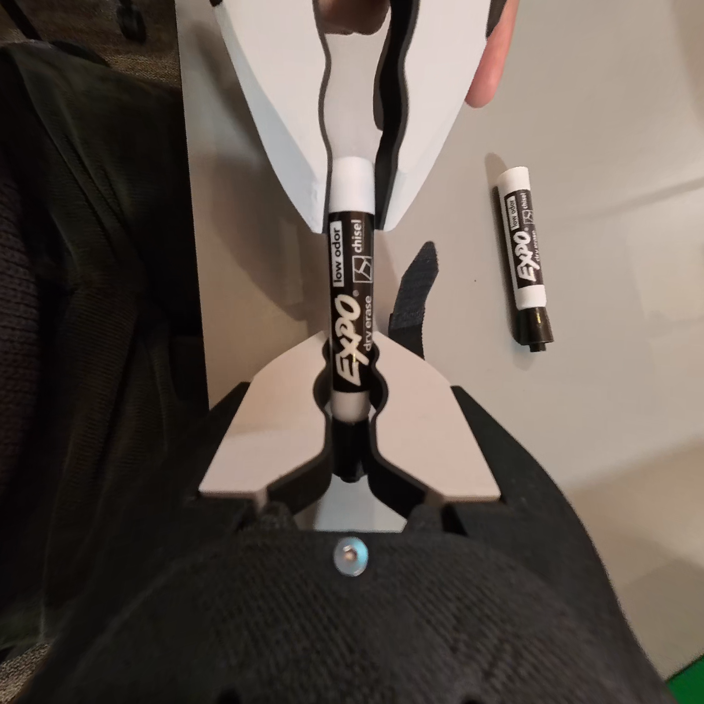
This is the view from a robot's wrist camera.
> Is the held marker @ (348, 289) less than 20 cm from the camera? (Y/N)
Y
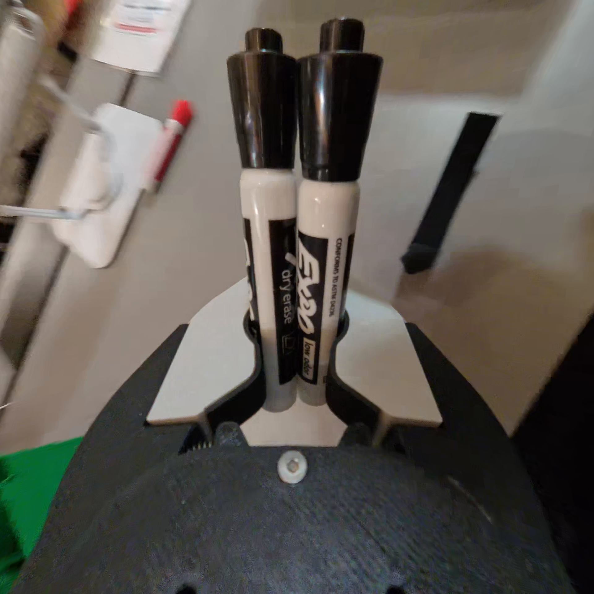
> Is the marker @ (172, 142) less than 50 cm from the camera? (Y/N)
Y
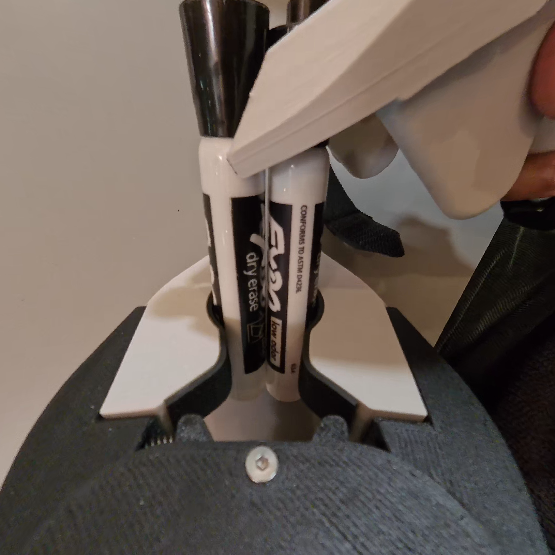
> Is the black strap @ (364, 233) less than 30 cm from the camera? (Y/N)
Y
